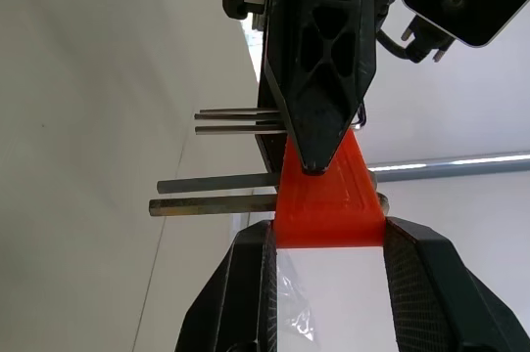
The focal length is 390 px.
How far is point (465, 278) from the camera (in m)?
0.07
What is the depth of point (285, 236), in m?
0.10
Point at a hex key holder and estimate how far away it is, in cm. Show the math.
Pixel: (326, 203)
Edges: (278, 189), (373, 187)
Size in pixels = sqrt((373 - 278)**2 + (189 - 187)**2) = 95 px
True size ~ 2.4 cm
Distance = focal length * true size / size in pixels = 390 * 2.4 / 95 = 9.9 cm
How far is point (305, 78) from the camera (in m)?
0.09
